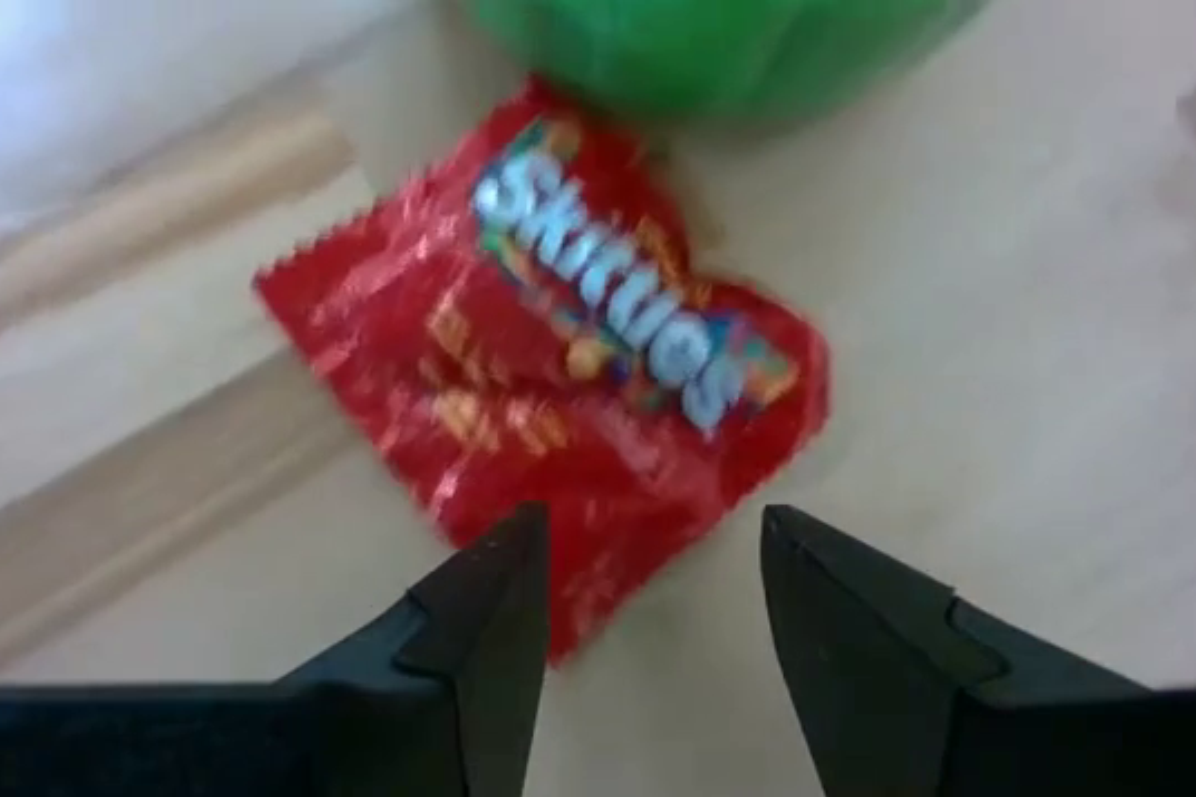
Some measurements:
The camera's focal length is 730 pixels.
> What is the distance between the camera and the red packet? (in inches)
roughly 4.8 in
> What is the distance between the camera and the green bucket? (in inches)
roughly 4.0 in
> What is the distance between the camera and the wooden desk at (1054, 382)? (in inches)
roughly 5.3 in
> What's the actual width across the red packet? (in inches)
roughly 3.2 in
